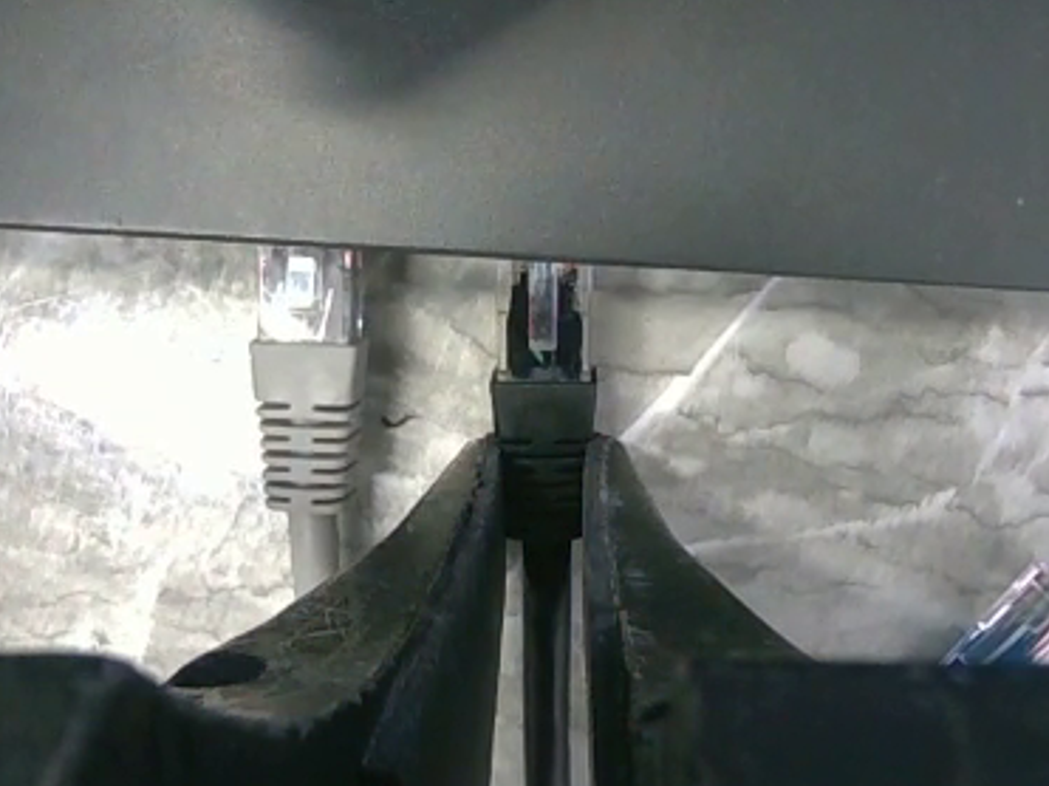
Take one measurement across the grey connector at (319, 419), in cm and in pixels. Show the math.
True size ≈ 1.3 cm
Edges: (261, 419), (360, 419)
Size in the image = 360 - 261 = 99 px
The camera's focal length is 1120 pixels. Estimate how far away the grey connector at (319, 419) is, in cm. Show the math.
Depth = focal length · true size / size in the image = 1120 · 1.3 / 99 = 14.7 cm
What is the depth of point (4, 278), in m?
0.151
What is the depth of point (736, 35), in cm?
12.4
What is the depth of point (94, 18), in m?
0.122
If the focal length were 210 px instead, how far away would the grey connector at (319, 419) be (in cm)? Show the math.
Depth = focal length · true size / size in the image = 210 · 1.3 / 99 = 2.8 cm
